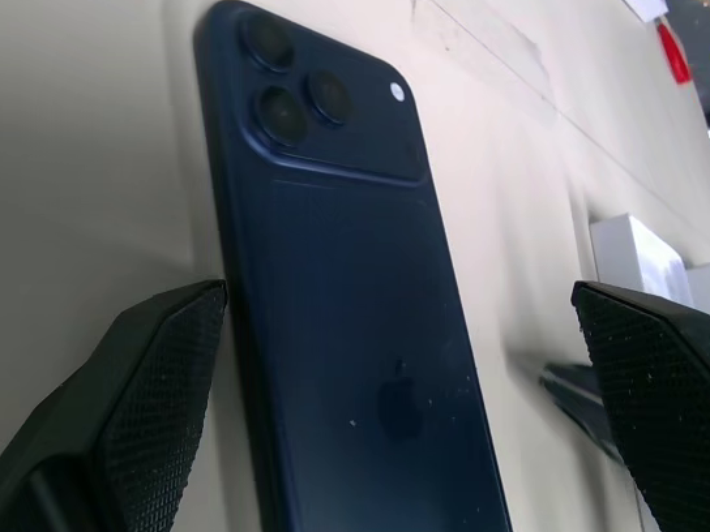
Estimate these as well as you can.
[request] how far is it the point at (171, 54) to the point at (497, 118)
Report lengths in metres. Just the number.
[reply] 0.164
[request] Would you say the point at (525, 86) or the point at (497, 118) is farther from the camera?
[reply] point at (525, 86)
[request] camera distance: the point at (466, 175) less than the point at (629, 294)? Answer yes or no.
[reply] No.
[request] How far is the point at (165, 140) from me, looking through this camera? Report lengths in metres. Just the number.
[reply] 0.107
